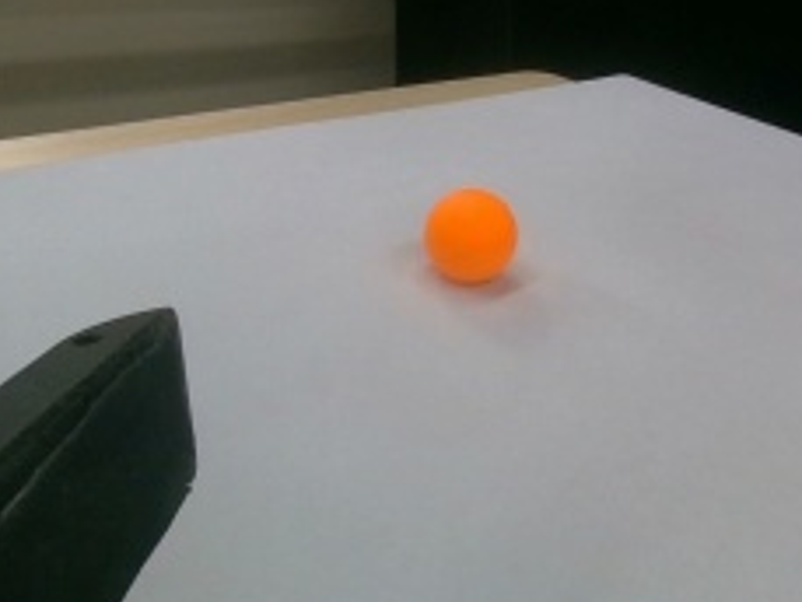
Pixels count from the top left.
- Give your best guess for how wide the orange ball at 467,225 is. Use mm. Format: JSON
- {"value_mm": 37}
- What's the distance to the orange ball at 467,225 from the camera position? Use mm. Format: JSON
- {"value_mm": 308}
